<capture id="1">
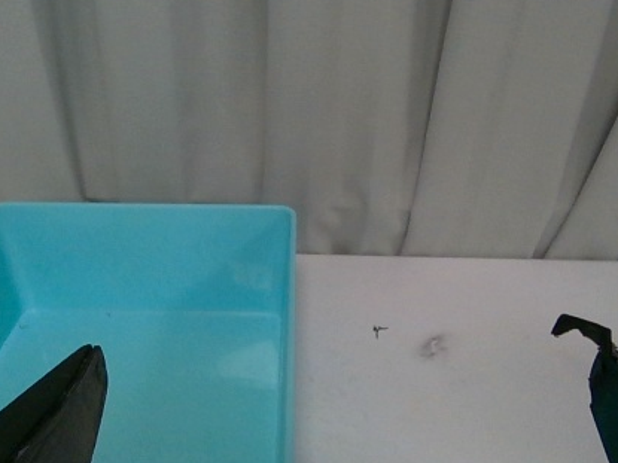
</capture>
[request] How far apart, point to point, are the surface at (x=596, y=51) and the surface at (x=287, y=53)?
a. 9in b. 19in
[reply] a
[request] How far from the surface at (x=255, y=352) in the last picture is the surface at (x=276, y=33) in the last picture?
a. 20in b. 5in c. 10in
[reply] c
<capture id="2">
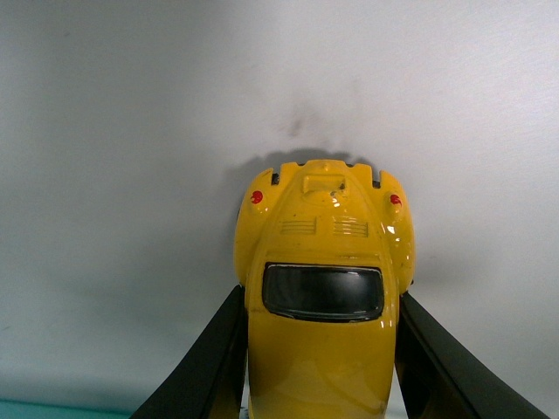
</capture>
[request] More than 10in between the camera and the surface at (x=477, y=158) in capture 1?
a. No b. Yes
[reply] b
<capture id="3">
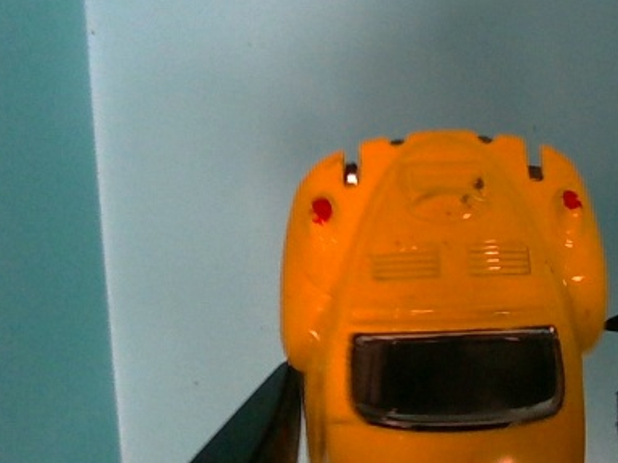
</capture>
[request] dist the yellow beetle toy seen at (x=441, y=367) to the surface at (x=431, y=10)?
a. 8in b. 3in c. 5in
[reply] c
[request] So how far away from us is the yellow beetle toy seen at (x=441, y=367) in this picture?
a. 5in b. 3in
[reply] b
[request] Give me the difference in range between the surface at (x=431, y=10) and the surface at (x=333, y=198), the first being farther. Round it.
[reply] 3in.
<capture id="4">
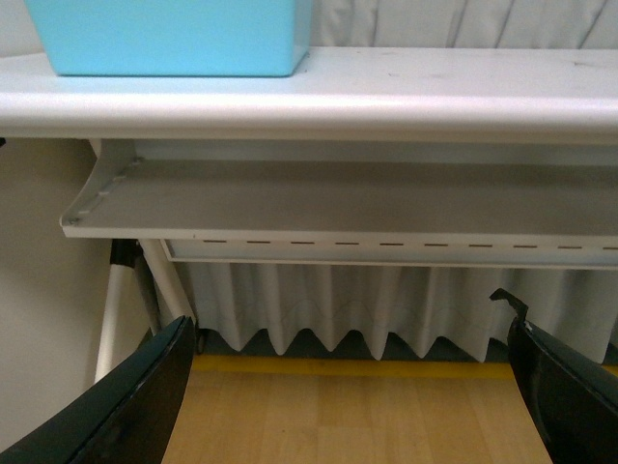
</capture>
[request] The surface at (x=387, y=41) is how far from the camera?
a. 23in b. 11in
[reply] a
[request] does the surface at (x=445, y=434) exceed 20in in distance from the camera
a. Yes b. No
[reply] a
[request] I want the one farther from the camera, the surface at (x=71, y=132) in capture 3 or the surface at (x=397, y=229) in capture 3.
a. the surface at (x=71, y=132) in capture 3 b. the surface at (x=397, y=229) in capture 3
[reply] a
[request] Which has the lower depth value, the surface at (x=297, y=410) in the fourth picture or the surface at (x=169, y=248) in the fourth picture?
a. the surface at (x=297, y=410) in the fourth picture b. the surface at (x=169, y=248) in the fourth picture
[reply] b
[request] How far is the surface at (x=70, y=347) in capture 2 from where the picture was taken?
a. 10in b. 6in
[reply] b
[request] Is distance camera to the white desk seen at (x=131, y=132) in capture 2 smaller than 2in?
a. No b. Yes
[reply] a
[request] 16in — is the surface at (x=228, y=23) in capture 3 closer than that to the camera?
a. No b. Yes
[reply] b
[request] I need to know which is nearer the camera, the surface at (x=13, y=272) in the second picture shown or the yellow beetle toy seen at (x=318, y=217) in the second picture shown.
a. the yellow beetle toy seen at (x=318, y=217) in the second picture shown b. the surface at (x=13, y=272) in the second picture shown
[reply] a
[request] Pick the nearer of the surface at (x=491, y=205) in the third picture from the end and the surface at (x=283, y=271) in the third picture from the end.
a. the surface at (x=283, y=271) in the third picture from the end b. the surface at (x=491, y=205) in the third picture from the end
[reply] a
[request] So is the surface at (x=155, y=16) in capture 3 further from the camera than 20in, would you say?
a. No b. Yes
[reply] a
